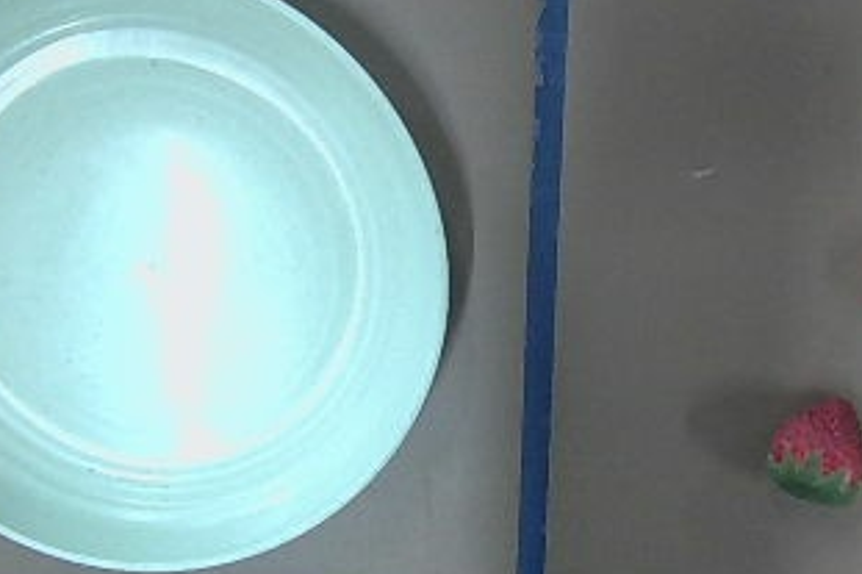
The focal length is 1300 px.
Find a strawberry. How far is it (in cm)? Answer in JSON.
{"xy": [819, 464], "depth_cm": 42.5}
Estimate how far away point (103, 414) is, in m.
0.436
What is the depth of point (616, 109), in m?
0.416
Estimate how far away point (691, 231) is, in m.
0.427
